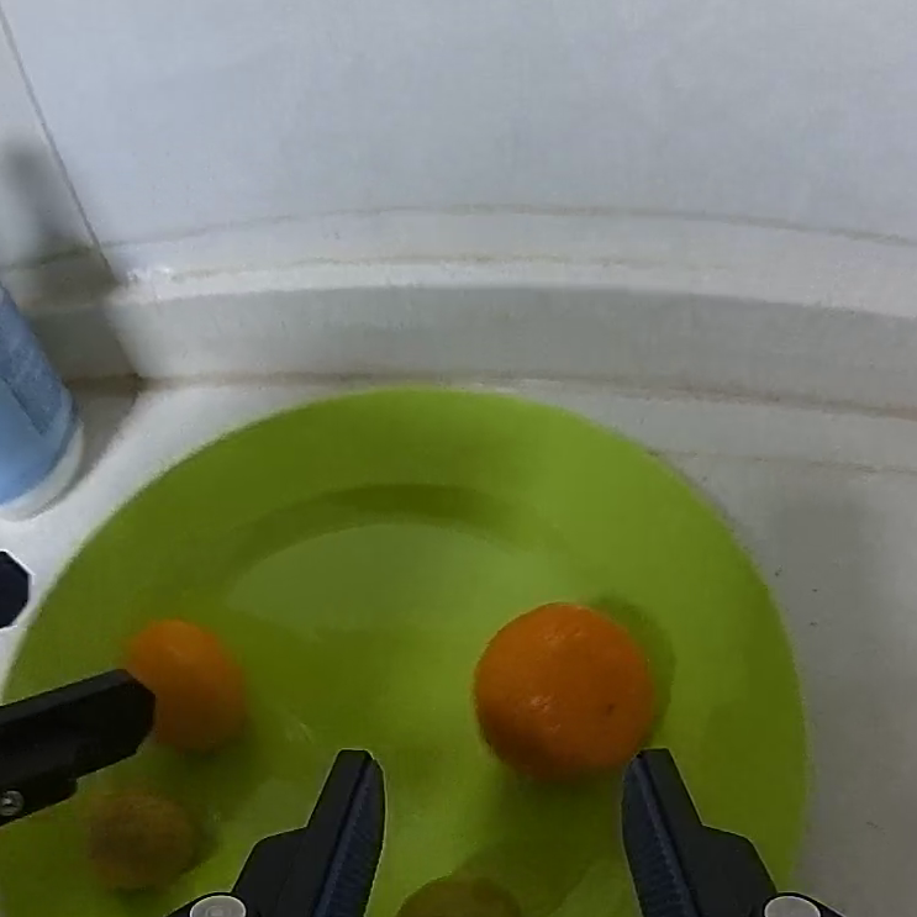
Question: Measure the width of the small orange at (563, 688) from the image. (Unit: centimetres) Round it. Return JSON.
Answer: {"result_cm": 4}

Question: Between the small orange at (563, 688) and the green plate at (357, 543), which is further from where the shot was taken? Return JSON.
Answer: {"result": "green plate"}

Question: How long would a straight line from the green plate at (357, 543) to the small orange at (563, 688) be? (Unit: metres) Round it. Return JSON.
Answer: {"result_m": 0.09}

